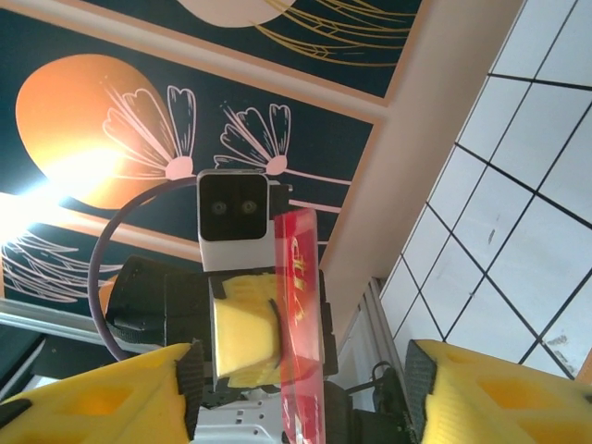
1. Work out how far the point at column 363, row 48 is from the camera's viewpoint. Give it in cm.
54.6
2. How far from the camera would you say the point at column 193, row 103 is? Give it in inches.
22.9
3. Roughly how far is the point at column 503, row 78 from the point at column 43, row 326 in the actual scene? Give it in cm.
95.2
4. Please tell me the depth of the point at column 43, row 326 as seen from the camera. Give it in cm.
77.1
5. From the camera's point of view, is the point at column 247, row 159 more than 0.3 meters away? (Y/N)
Y
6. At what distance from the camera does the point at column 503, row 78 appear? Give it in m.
0.462
